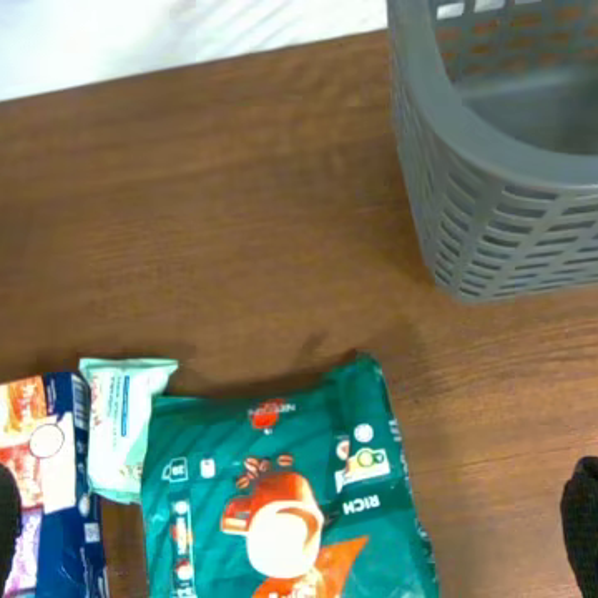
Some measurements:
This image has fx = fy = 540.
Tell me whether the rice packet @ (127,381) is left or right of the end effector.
left
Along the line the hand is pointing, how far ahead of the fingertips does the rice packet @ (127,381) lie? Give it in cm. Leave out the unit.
30.0
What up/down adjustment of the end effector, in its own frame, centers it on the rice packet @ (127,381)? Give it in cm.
18.5 down
